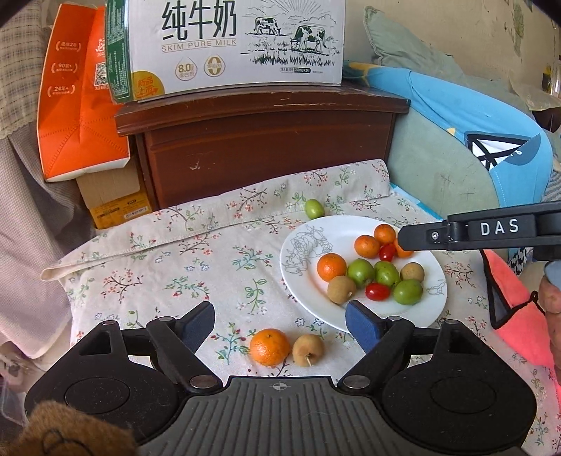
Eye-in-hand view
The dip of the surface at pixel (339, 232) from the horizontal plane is 17°.
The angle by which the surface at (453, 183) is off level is 90°.
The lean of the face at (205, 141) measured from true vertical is 2°.
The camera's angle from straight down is 54°.
